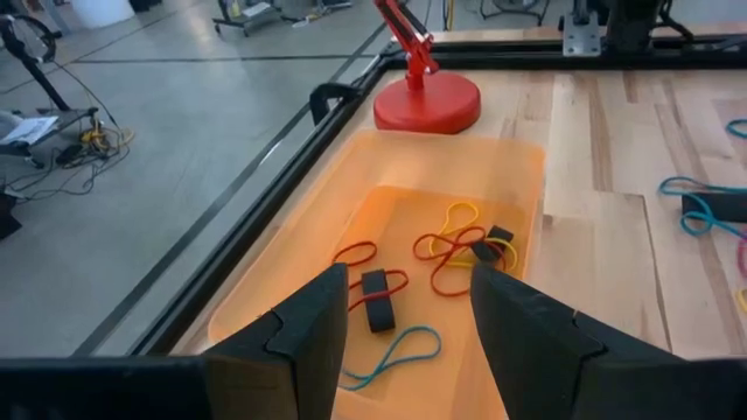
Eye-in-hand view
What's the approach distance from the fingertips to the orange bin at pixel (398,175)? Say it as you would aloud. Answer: Thirty-one centimetres.
